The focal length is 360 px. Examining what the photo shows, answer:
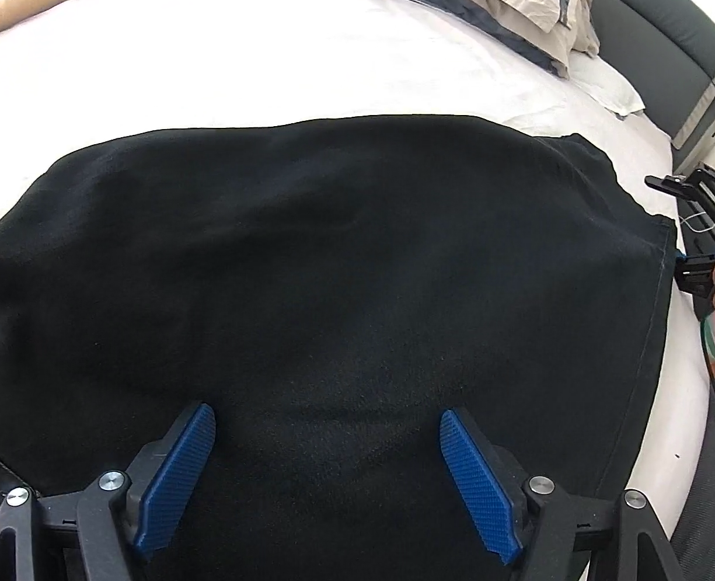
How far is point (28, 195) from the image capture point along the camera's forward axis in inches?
4.43

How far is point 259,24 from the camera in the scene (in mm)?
317

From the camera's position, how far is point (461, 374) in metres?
0.13

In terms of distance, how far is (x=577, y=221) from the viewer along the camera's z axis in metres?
0.21

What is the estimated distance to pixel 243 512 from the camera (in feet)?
0.31

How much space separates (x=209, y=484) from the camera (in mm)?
98

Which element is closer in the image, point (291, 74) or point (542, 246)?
point (542, 246)

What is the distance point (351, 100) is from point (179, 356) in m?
0.21

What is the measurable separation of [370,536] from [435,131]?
20.5 cm

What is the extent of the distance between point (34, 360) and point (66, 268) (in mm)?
38

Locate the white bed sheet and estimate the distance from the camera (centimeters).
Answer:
(278, 56), 26.1 centimeters

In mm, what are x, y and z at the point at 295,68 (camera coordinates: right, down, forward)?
(-47, -183, 252)

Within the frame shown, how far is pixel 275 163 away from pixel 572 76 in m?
1.08

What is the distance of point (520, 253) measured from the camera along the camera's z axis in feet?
0.57

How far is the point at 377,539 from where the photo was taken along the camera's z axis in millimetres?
100

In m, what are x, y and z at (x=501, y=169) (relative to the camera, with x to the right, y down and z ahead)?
(0.089, -0.075, 0.202)
